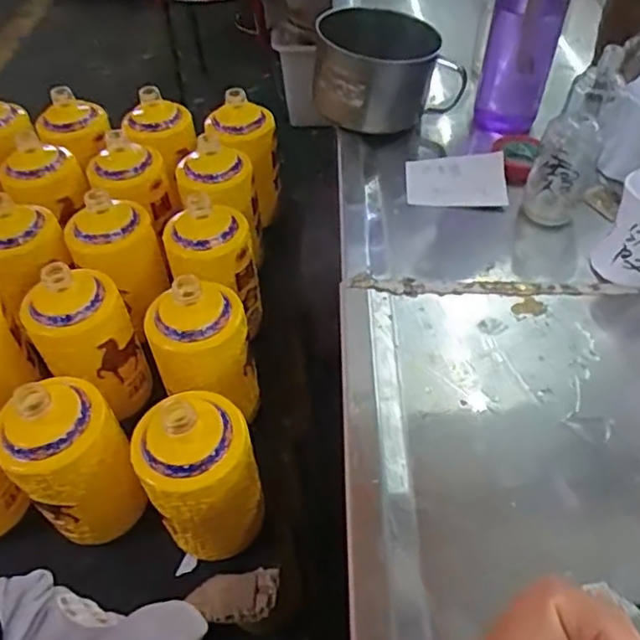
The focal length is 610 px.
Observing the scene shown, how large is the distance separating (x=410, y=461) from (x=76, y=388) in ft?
0.90

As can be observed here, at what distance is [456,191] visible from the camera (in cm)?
61.7

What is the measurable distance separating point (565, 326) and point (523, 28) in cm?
31.7

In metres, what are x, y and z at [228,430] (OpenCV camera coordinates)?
(-0.069, 0.083, 0.459)

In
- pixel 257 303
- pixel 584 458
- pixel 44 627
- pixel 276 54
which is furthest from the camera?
pixel 276 54

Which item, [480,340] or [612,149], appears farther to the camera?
[612,149]

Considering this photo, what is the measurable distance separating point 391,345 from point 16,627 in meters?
0.31

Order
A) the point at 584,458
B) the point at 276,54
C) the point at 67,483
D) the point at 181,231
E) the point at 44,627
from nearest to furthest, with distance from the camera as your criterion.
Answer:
the point at 44,627 → the point at 584,458 → the point at 67,483 → the point at 181,231 → the point at 276,54

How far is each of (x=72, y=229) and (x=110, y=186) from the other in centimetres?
8.2

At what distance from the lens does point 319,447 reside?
102.4cm

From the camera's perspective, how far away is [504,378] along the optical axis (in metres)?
0.47

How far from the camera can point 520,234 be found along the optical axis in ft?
2.08

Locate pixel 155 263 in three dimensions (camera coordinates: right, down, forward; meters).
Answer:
(-0.187, -0.064, 0.690)

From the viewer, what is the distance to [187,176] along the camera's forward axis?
2.327 ft

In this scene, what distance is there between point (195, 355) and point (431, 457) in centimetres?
22.3

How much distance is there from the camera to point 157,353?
54.2 centimetres

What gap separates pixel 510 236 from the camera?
640mm

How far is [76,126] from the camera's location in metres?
0.78

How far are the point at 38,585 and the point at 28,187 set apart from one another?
0.50 metres

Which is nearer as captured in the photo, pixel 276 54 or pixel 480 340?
pixel 480 340

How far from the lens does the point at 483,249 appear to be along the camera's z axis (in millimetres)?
668

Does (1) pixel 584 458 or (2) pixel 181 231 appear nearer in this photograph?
(1) pixel 584 458

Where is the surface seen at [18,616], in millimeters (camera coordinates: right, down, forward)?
(-148, 146, 299)
